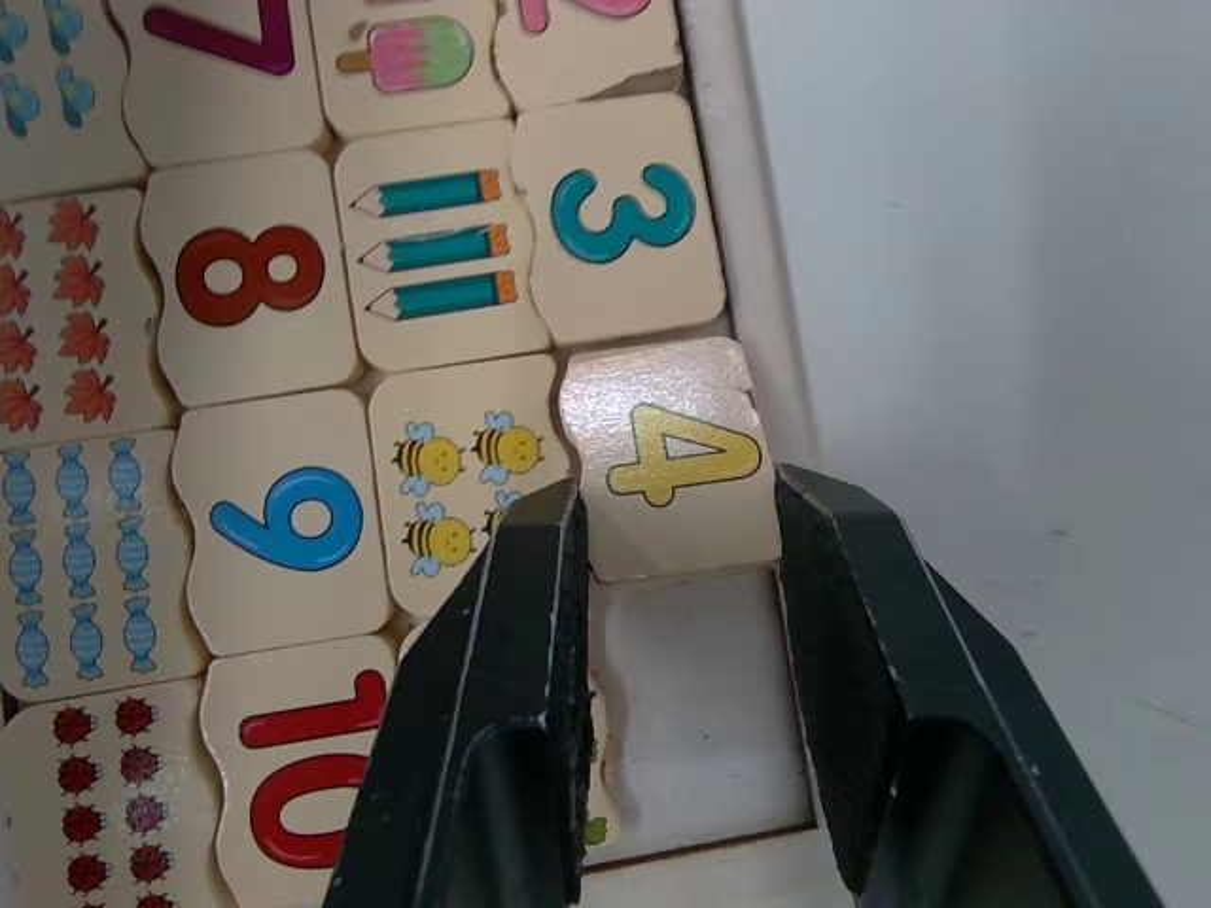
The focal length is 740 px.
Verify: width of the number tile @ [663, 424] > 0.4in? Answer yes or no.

Yes

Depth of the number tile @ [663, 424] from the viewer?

3.9in

